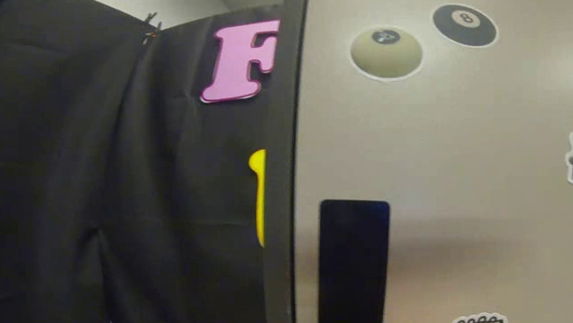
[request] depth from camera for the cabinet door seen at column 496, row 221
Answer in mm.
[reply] I'd estimate 112 millimeters.
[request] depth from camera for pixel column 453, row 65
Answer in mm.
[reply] I'd estimate 134 millimeters.
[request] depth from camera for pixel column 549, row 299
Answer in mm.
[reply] I'd estimate 95 millimeters.
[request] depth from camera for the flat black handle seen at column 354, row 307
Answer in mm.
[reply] I'd estimate 117 millimeters.
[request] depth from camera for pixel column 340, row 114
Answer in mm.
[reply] I'd estimate 148 millimeters.
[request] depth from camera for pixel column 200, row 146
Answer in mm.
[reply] I'd estimate 662 millimeters.
